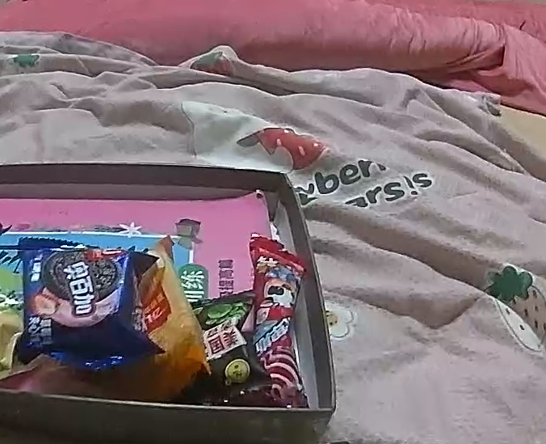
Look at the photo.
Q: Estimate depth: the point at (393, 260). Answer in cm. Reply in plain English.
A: Maybe 34.5 centimeters.
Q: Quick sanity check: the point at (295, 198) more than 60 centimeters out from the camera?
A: No.
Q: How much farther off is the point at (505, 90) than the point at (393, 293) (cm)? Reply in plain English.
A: The point at (505, 90) is 56.5 centimeters farther back.
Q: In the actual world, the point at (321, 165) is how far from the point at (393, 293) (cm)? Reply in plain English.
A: Estimated: 15.1 centimeters.
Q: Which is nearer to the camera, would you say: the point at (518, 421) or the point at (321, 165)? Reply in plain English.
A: The point at (518, 421), I think.
